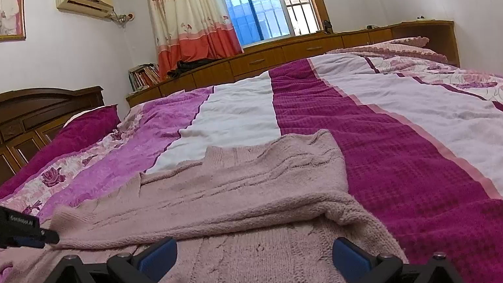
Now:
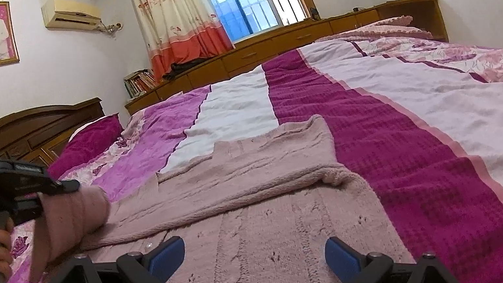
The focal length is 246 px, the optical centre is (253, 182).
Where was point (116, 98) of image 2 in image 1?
[118, 89]
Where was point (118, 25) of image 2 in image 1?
[130, 15]
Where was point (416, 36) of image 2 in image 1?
[431, 58]
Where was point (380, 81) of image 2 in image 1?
[396, 99]
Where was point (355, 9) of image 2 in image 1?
[369, 27]
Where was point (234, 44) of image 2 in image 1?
[243, 49]
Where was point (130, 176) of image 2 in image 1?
[116, 172]
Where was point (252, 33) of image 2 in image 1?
[263, 39]
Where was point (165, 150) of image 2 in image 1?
[156, 149]
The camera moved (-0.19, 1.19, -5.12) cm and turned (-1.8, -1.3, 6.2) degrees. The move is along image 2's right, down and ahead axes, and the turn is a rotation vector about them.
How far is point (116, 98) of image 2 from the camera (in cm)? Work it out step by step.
In image 1: (118, 89)
Lens distortion: too large to triangulate
Depth by eye ~ 230.3 cm
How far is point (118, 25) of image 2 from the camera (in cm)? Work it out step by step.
In image 1: (130, 15)
Lens distortion: too large to triangulate
Depth by eye ~ 229.0 cm
